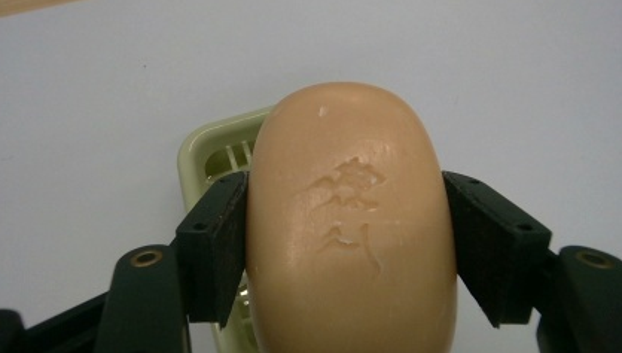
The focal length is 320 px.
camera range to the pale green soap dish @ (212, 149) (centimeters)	17
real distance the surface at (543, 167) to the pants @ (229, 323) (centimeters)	not in the image
